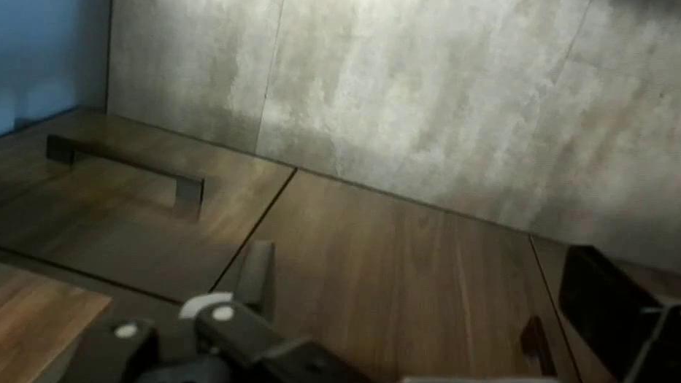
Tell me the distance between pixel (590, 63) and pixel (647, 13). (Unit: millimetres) 97 millimeters
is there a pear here no
